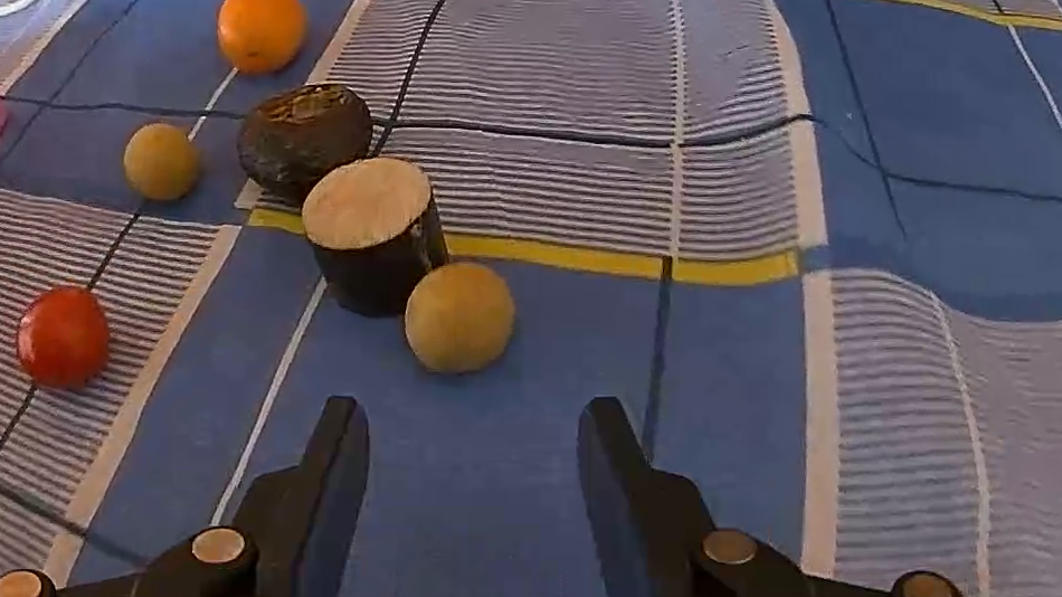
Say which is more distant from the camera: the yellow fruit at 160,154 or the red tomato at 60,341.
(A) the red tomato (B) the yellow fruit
B
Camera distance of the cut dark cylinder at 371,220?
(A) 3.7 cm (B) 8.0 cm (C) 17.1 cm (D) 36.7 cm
C
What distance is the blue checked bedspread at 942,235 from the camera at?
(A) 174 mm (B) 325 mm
A
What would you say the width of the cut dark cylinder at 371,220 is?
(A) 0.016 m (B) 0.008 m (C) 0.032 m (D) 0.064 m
C
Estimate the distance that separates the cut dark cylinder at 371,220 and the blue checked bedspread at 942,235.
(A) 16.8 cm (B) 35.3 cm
A
